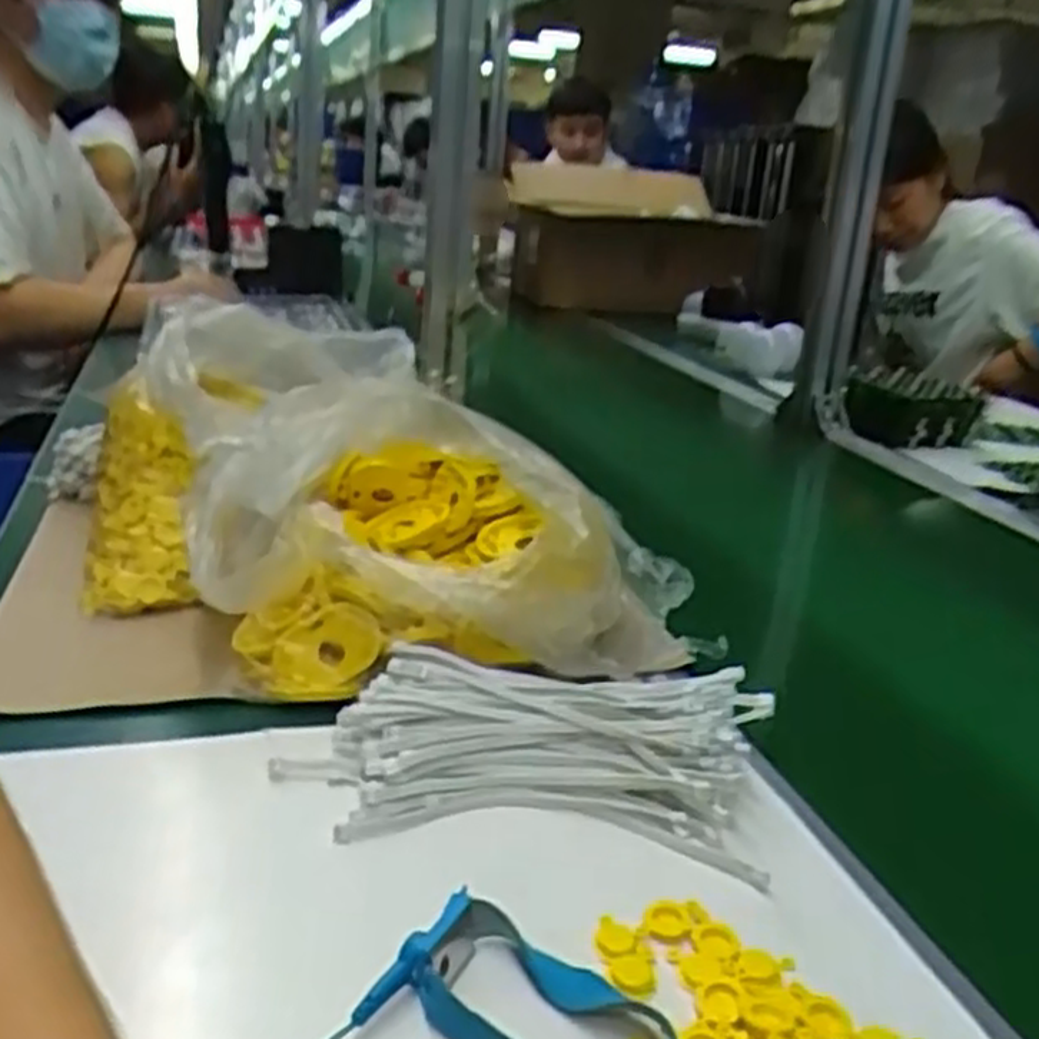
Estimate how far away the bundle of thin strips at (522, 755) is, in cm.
45.5
